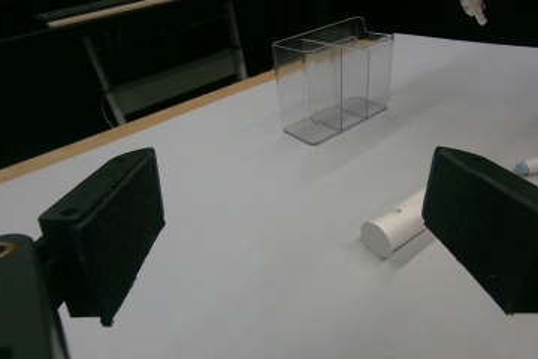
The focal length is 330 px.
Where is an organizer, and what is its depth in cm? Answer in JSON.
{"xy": [332, 60], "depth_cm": 31.7}
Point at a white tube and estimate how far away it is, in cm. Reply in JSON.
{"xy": [387, 232], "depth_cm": 21.1}
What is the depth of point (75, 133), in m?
1.695
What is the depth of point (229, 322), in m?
0.199
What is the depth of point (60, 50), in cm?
149.4
